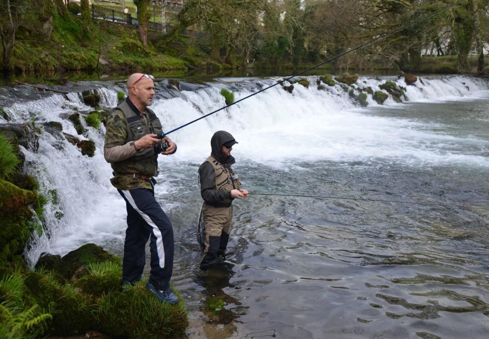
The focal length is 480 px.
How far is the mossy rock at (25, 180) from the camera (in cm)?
555.5
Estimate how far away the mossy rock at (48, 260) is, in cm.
490.2
